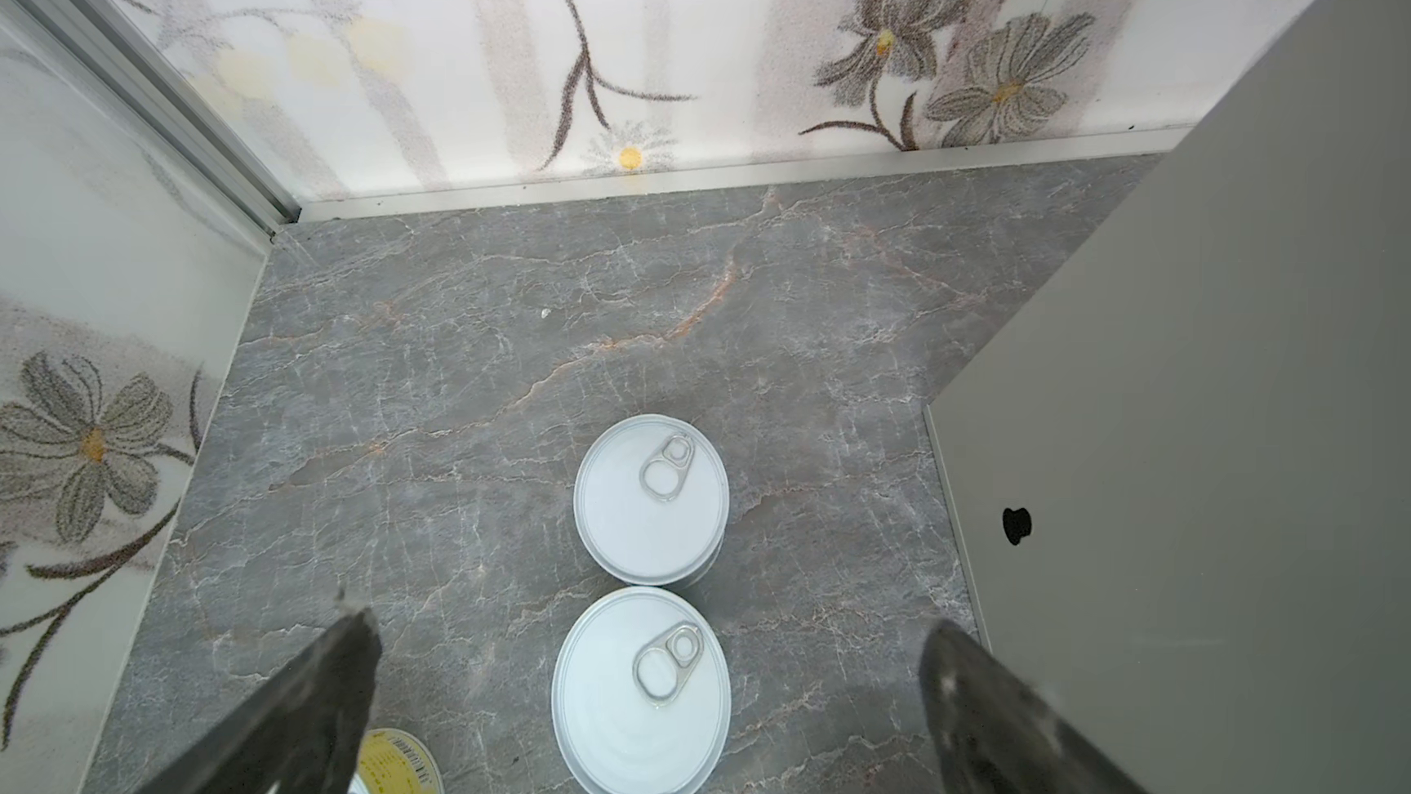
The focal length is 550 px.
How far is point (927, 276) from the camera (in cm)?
37.1
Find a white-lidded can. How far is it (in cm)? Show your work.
Pixel: (640, 683)
Edges: (551, 699), (731, 699)
Apparent span = 731 - 551 = 180 px
True span ~ 7.5 cm
Distance = focal length * true span / apparent span = 550 * 7.5 / 180 = 22.9 cm
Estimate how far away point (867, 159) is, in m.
0.443
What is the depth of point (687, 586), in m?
0.298
